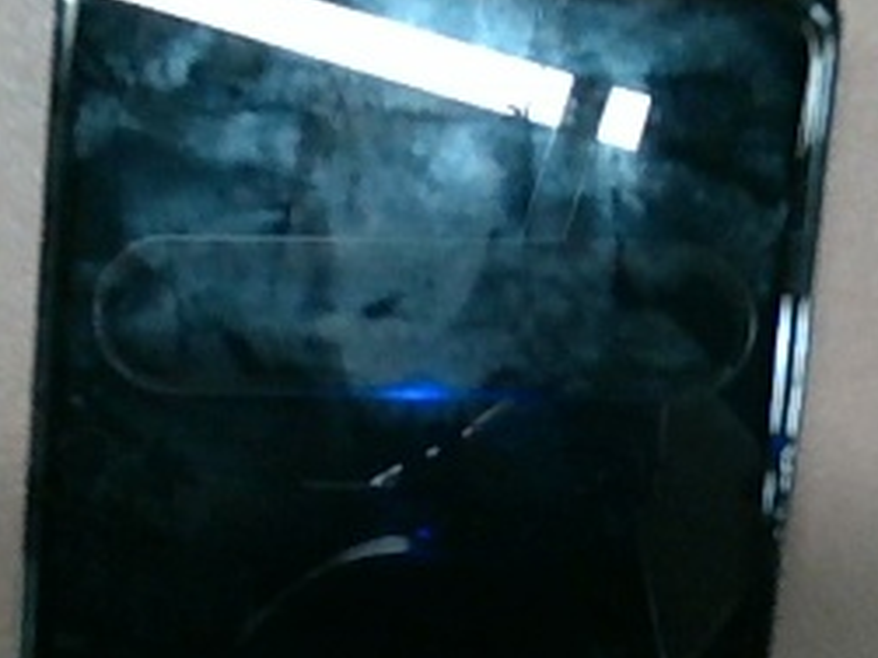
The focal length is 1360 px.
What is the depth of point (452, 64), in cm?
12.0
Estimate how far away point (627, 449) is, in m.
0.123
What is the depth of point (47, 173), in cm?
12.2
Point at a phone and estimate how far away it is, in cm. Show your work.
Location: (414, 582)
Edge pixels: (24, 598), (768, 643)
Apparent size = sqrt((768 - 24)^2 + (643 - 598)^2) = 745 px
Real size: about 6.9 cm
Depth = focal length * real size / apparent size = 1360 * 6.9 / 745 = 12.6 cm
